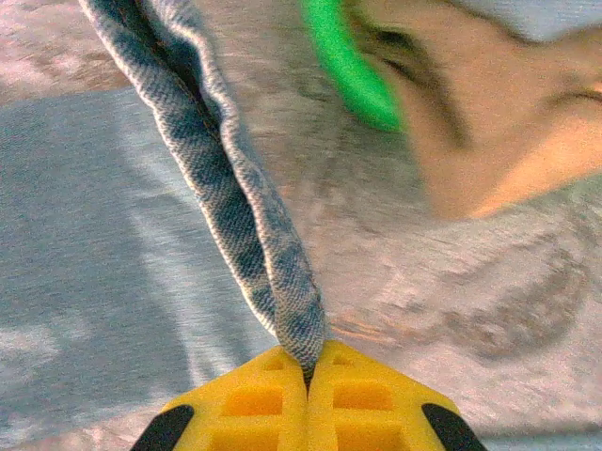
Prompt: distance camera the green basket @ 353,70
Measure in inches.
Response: 6.4 inches

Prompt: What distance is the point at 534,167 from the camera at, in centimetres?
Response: 16.6 centimetres

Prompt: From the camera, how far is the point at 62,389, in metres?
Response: 0.224 metres

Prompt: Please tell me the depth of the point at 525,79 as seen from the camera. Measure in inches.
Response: 5.4 inches

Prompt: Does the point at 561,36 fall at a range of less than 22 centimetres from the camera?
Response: yes

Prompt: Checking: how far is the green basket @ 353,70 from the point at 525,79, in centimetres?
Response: 6.8 centimetres

